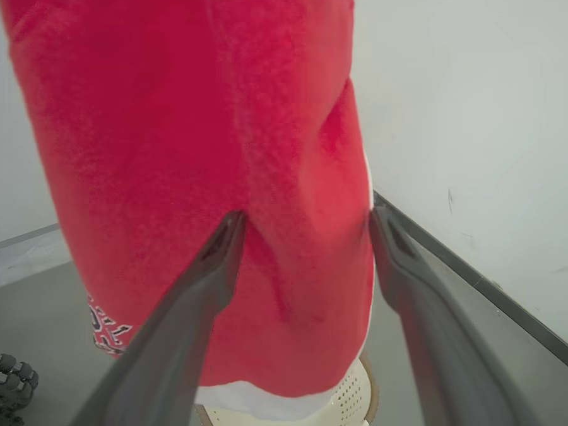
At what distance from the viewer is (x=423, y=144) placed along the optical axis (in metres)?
0.71

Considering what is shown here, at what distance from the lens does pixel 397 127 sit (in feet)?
2.45

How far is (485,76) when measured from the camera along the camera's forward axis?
0.57 metres

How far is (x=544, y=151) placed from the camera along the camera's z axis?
55.3cm

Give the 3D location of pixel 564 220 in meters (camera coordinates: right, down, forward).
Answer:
(0.545, 0.014, 0.584)

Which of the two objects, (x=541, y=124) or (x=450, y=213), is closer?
(x=541, y=124)

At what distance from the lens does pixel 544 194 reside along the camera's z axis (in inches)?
23.28

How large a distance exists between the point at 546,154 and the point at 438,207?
245mm

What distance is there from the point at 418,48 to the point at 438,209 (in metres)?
0.36

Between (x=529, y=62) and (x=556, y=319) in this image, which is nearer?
(x=529, y=62)

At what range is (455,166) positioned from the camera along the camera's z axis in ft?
2.22

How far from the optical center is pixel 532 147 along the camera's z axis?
566 mm

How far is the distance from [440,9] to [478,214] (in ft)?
1.37

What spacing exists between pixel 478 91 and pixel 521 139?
119mm

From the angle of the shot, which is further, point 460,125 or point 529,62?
point 460,125

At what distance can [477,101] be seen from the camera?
1.960 ft

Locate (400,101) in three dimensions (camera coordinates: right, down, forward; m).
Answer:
(0.263, -0.251, 0.718)

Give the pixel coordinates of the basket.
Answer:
(355, 391)

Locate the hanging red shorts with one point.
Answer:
(190, 158)
